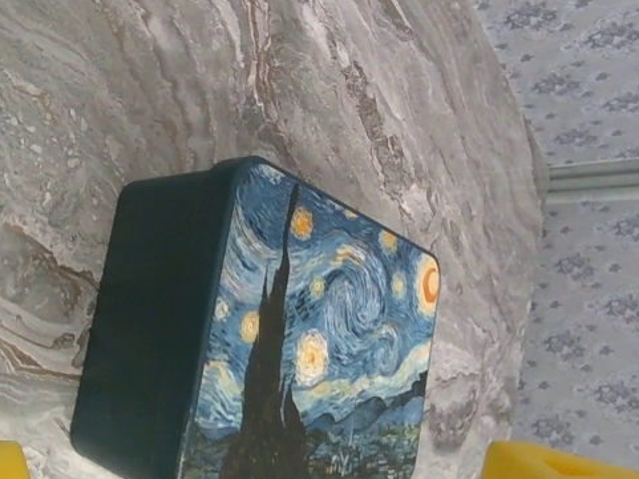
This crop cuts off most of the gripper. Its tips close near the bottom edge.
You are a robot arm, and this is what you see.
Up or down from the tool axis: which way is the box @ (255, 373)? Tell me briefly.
You'd move down.
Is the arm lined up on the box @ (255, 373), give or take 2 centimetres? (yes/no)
no
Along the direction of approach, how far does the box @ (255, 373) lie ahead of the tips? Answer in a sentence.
To be level with the box @ (255, 373), the gripper must still advance 8.7 centimetres.
